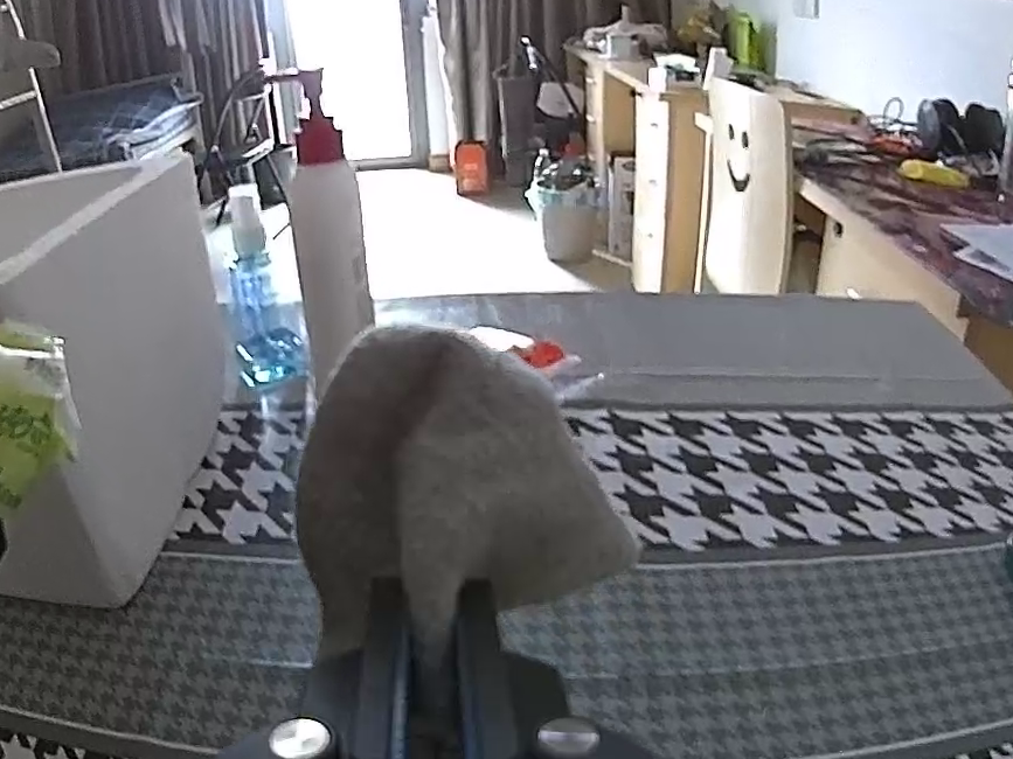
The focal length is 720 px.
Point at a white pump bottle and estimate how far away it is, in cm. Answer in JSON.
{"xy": [330, 252], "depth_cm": 36.9}
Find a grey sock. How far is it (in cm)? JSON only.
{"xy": [452, 474], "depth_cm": 11.9}
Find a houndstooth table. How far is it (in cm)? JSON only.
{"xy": [779, 486], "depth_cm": 34.2}
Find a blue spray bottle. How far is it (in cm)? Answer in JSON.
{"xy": [254, 311], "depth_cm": 43.2}
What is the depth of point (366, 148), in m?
3.84
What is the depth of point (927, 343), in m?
0.46
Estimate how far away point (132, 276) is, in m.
0.30
